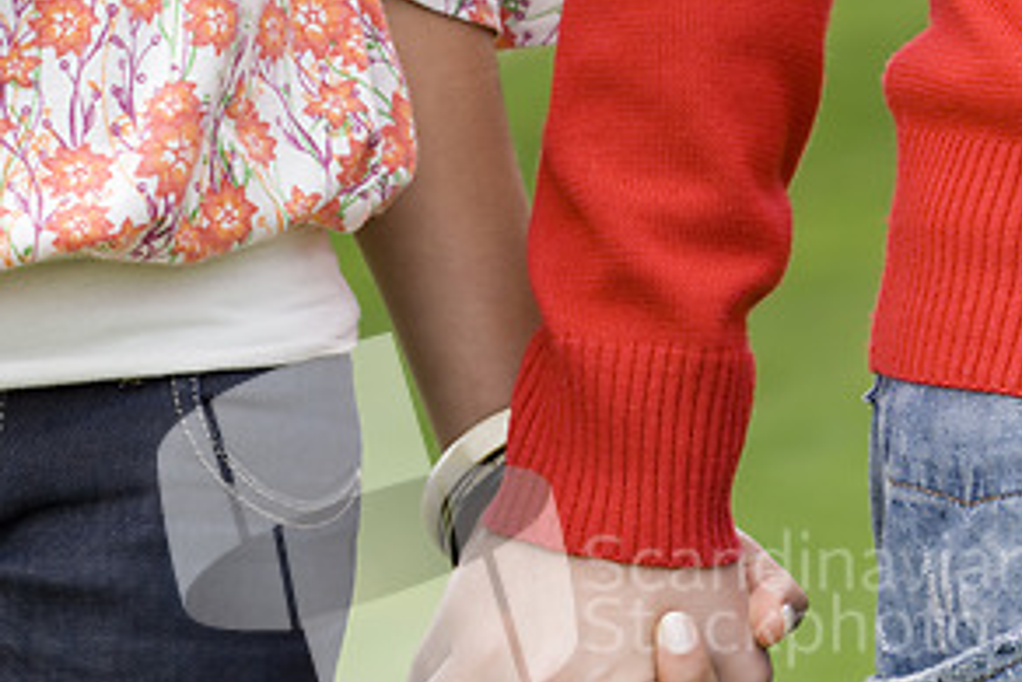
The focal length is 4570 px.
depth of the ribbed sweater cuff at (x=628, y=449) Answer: 5.1ft
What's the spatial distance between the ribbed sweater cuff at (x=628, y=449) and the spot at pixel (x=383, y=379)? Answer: 0.4ft
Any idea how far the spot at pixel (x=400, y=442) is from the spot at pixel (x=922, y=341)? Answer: 0.9ft
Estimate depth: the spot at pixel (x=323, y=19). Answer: 5.2ft
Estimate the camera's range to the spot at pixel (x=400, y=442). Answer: 5.4ft
